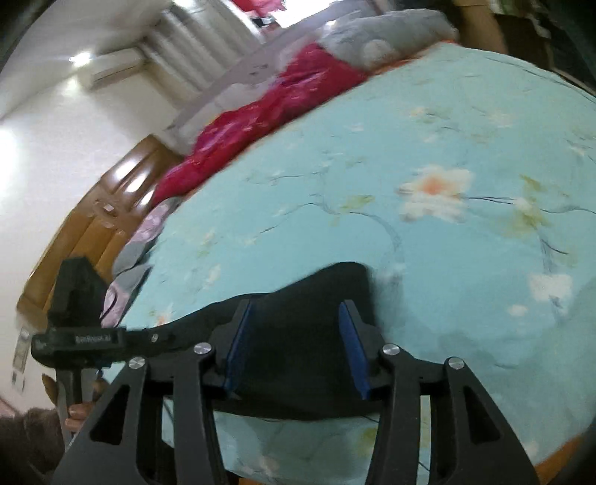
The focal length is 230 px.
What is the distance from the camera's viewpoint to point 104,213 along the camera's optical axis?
3.594 feet

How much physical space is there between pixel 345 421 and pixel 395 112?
21.37 inches

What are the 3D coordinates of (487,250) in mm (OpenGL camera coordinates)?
(169, -3, -150)

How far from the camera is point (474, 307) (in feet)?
0.440

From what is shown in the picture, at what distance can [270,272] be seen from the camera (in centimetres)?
32.7

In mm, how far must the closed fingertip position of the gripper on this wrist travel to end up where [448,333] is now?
120

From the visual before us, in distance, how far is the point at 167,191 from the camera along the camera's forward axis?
4.021ft

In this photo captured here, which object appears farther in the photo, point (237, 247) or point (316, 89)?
point (316, 89)

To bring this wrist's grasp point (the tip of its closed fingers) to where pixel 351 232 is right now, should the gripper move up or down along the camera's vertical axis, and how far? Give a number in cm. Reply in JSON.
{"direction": "up", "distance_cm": 5.4}

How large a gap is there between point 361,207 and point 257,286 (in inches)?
7.12

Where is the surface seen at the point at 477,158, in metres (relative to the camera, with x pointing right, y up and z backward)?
(0.230, 0.112, -0.207)

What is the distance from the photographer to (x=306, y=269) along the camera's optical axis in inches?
11.29

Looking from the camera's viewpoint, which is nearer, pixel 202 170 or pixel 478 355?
pixel 478 355

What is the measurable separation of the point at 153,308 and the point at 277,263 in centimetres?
44.6

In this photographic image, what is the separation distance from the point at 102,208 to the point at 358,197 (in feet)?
5.147

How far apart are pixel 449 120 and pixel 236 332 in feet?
1.407

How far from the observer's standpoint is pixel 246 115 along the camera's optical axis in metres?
1.097

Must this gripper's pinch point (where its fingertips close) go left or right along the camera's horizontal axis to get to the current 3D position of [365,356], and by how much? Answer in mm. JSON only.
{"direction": "right", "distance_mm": 25}

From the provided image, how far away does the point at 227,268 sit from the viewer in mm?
410

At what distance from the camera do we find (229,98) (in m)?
1.461

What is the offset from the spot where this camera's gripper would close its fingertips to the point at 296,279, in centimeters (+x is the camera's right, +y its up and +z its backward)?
(0.0, -0.5, -15.7)

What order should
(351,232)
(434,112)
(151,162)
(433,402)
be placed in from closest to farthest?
(433,402) → (351,232) → (434,112) → (151,162)

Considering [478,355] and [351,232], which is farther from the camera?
[351,232]

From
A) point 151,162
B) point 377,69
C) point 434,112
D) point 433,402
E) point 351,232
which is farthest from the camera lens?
point 151,162

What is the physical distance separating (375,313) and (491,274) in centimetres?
11.1

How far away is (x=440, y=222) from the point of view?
0.200 metres

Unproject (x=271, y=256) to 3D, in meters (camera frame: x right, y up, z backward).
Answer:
(-0.036, -0.015, -0.350)
